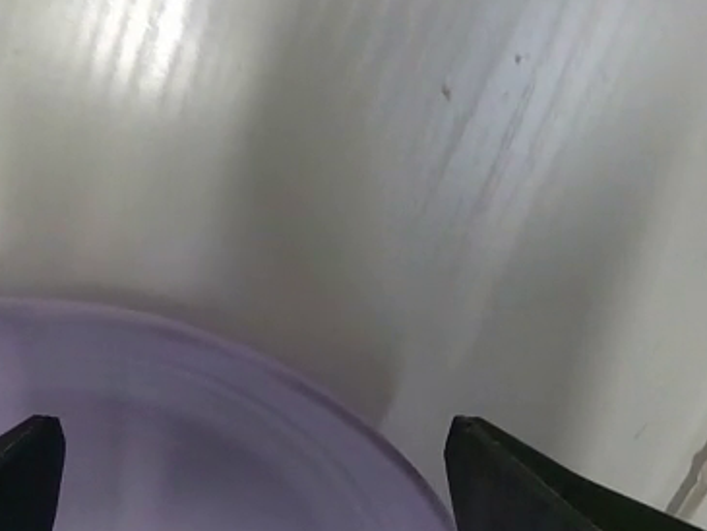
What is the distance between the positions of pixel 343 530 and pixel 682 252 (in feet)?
0.312

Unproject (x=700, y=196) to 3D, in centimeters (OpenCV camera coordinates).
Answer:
(7.0, -1.4, 16.4)

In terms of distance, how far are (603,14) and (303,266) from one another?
0.243 ft

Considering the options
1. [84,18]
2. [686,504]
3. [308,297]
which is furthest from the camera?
[686,504]

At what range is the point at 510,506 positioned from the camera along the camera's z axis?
11.3 cm

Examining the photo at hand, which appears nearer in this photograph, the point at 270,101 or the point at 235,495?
the point at 270,101

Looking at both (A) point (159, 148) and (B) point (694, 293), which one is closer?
(A) point (159, 148)

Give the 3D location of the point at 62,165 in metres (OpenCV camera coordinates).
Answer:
(-0.057, -0.020, 0.146)

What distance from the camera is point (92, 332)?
0.150 m

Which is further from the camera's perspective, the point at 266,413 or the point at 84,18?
the point at 266,413

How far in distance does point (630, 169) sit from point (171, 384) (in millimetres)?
104

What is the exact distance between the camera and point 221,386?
159 mm

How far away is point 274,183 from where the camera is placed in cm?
15.3

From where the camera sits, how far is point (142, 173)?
0.489ft

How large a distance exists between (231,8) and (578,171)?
7.5 cm

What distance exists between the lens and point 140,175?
0.489 feet

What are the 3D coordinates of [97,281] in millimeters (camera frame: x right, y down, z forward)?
(-53, 3, 154)

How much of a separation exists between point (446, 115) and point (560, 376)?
0.064 m

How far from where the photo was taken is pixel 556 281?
0.167m

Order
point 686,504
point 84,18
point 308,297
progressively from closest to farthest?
point 84,18
point 308,297
point 686,504

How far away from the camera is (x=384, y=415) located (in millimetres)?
171

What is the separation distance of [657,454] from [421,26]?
112mm

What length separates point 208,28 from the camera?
0.468 feet
